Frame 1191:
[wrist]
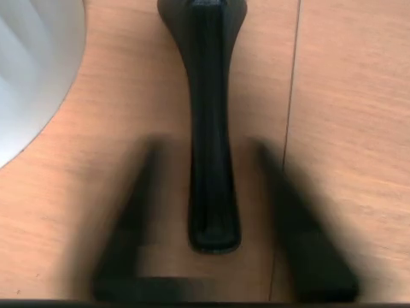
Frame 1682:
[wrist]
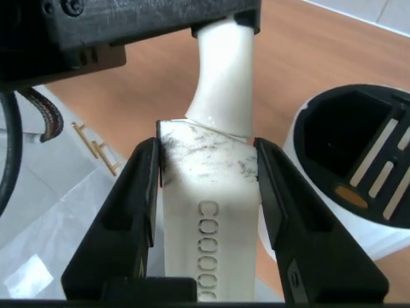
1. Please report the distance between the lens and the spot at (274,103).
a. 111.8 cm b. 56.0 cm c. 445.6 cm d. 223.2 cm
b
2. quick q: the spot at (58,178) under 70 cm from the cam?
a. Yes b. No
b
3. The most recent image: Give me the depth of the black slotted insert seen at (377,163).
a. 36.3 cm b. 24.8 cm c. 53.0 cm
b
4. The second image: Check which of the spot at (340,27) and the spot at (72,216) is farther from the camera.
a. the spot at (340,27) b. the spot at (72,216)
b
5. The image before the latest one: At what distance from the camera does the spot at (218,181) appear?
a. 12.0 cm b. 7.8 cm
a
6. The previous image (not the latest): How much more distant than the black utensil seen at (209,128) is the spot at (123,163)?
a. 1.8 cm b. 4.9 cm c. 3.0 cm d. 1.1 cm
c
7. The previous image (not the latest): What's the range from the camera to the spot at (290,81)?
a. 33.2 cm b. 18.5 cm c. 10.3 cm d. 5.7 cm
b
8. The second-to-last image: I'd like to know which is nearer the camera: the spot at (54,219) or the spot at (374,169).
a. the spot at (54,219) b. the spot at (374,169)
a
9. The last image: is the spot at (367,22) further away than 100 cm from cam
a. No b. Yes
a
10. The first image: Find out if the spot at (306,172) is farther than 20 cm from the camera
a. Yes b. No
b
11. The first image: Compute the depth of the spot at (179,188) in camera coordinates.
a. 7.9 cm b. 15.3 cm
b
